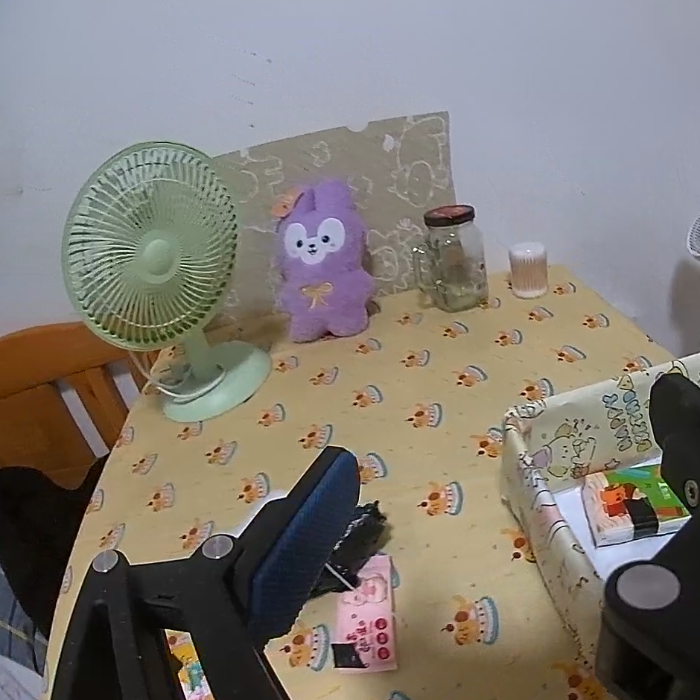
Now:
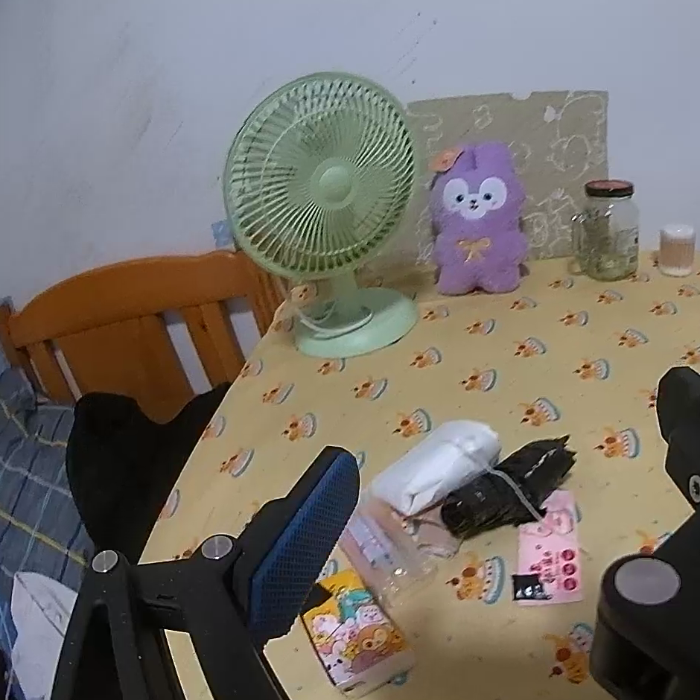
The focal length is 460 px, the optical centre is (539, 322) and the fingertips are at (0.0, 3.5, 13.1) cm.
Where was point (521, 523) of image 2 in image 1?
[339, 591]
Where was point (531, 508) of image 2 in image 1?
[342, 578]
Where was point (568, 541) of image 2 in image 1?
[381, 610]
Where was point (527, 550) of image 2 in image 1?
[344, 619]
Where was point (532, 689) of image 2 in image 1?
out of view
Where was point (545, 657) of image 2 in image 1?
out of view
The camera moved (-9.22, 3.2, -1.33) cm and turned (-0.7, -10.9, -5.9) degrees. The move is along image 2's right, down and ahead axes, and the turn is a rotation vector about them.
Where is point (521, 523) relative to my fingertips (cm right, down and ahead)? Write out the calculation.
Same point in image 1: (339, 591)
Lens distortion: too large to triangulate
Estimated depth ≈ 29.1 cm
Right of the camera ≈ -1.2 cm
Down from the camera ≈ 13.6 cm
From the fingertips = (right, down, depth) - fingertips = (-1.2, 13.6, 29.1) - (0.0, 3.5, 13.1) = (-1.2, 10.1, 16.0) cm
Between the fingers? no
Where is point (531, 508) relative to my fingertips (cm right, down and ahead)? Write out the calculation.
Same point in image 1: (342, 578)
Lens distortion: too large to triangulate
Estimated depth ≈ 28.5 cm
Right of the camera ≈ -0.6 cm
Down from the camera ≈ 12.2 cm
From the fingertips = (right, down, depth) - fingertips = (-0.6, 12.2, 28.5) - (0.0, 3.5, 13.1) = (-0.6, 8.7, 15.4) cm
Between the fingers? no
